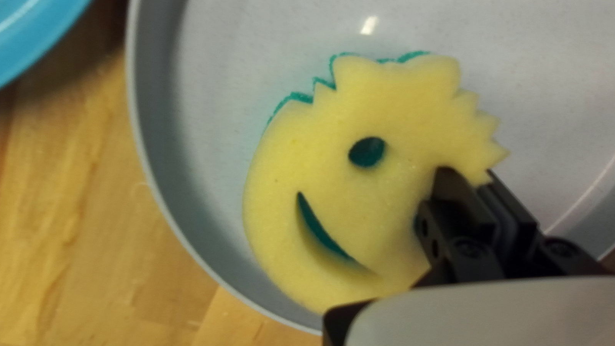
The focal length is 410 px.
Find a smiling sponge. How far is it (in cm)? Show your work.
Pixel: (374, 167)
Edge pixels: (282, 290), (443, 56)
Size in the image = √((443 − 282)² + (290 − 56)²) = 284 px
Real size ≈ 10.1 cm
Depth = focal length × real size / size in the image = 410 × 10.1 / 284 = 14.6 cm
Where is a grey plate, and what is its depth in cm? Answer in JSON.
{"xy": [563, 59], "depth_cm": 18.2}
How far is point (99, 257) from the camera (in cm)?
19.3
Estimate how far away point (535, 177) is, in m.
0.207
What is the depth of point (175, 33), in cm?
15.1
